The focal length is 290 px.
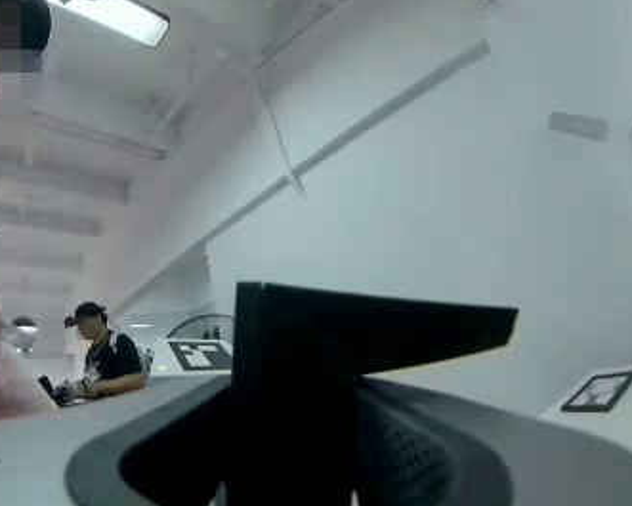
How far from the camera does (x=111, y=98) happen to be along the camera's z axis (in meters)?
1.977

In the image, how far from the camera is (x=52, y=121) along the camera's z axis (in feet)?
5.796

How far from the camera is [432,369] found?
45.14 inches

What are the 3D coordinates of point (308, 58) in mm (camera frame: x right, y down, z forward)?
(-28, -1275, 1658)

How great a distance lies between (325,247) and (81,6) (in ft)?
5.957

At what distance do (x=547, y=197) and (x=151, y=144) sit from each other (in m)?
3.125

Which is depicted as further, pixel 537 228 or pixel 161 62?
pixel 161 62

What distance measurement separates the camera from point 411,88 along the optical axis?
4.145ft

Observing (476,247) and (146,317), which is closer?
(476,247)

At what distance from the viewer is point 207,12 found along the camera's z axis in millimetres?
1535

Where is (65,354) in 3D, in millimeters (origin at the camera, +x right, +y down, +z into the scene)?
(-5394, 2346, 4852)

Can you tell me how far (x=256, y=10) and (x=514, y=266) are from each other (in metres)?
2.208

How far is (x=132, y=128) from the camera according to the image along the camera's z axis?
2.285 metres

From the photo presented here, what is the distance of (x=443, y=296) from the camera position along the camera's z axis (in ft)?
3.831

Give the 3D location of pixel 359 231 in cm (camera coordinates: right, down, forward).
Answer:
(21.8, -10.3, 142.3)

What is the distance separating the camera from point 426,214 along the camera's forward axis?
1243 millimetres

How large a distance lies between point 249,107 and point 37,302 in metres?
5.893

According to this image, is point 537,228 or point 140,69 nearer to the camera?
point 537,228

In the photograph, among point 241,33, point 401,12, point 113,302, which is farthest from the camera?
point 113,302

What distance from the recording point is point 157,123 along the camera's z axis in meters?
2.447

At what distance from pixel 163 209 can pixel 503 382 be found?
2923mm

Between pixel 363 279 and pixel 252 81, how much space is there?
5.502 feet

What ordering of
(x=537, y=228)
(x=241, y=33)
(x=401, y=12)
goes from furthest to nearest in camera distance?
1. (x=241, y=33)
2. (x=401, y=12)
3. (x=537, y=228)
